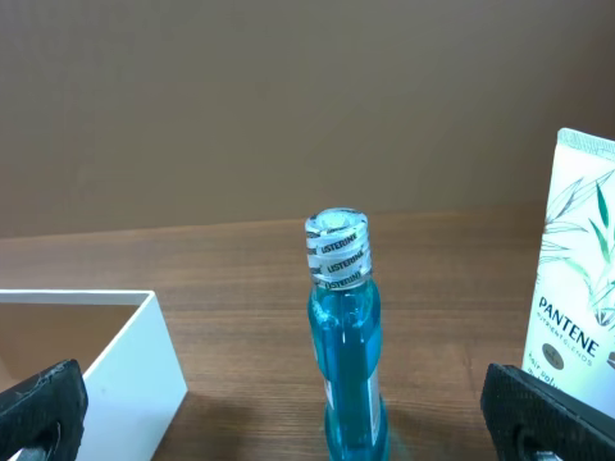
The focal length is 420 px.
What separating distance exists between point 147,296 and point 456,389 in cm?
24.1

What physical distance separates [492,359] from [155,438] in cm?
26.5

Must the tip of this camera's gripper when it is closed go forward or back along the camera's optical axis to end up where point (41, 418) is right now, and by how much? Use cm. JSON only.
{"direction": "back", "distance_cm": 2.0}

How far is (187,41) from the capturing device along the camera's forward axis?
52.9cm

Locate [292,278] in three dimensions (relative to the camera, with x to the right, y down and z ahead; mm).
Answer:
(-18, 56, 486)

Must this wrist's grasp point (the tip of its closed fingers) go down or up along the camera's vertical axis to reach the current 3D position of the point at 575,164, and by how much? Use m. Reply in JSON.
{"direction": "up", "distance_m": 0.060}

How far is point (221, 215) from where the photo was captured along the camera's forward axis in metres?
0.65

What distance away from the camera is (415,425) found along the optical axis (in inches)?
11.53

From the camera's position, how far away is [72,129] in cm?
60.4

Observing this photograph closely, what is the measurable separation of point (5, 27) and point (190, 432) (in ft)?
1.91

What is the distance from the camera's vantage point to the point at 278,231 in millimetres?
605

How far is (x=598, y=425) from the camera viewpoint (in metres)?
0.07

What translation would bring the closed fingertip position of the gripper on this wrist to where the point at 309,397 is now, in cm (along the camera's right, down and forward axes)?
(0.4, 9.7, 23.2)

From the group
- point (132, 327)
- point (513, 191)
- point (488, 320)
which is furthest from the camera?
point (513, 191)

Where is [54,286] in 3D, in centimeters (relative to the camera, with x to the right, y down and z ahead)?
(-33.6, 7.4, 53.9)

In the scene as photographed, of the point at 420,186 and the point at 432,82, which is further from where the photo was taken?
the point at 420,186

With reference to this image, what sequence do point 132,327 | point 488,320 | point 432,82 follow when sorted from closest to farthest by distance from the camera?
point 132,327
point 488,320
point 432,82

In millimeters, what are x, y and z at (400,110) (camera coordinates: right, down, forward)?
(121, -156, 544)

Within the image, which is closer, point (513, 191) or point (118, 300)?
point (118, 300)

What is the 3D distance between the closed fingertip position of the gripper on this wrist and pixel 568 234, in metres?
0.13

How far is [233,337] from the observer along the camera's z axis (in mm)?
404

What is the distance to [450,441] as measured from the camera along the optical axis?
0.28m

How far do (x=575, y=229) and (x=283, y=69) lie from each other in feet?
1.46

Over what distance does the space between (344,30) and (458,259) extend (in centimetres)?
30.6

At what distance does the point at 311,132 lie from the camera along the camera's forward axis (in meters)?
0.57

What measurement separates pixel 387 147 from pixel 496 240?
0.18 meters

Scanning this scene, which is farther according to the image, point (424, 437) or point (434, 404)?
point (434, 404)
